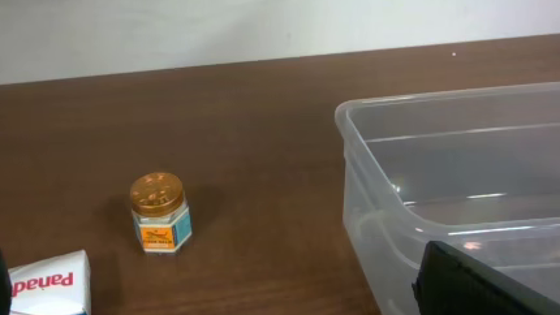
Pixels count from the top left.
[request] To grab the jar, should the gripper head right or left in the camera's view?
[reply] left
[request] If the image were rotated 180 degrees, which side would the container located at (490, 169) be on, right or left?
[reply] left
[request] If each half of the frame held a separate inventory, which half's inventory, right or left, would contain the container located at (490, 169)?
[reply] right
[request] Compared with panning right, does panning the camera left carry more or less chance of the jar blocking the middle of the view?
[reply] more
